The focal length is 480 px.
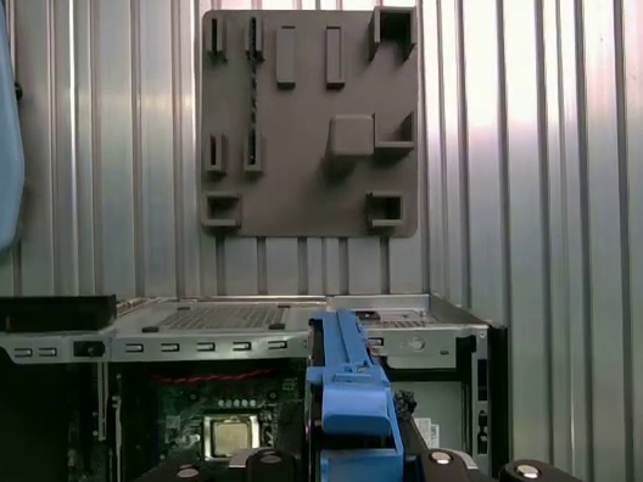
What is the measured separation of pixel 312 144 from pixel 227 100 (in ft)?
0.300

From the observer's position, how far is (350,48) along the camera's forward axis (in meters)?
0.454

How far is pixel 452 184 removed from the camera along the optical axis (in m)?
0.469

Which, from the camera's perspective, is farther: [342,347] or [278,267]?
[278,267]

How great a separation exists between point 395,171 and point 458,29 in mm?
155

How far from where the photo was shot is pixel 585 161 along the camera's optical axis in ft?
1.542

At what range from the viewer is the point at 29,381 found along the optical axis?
373 millimetres

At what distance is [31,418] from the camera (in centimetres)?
37.5

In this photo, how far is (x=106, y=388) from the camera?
0.436 m

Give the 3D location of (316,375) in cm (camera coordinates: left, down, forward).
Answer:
(0.2, 4.2, 15.2)

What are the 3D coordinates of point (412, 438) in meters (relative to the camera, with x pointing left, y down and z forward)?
(-0.024, 0.052, 0.128)

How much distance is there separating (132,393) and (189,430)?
0.083m

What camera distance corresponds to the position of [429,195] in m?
0.468

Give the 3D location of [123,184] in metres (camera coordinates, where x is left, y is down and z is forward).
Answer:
(0.191, -0.055, 0.461)

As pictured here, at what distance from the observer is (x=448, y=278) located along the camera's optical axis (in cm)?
46.9

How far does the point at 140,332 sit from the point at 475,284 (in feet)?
1.025

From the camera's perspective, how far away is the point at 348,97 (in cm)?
45.6

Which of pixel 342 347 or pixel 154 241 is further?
pixel 154 241

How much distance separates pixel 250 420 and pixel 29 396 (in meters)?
0.184

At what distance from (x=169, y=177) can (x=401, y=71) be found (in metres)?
0.245
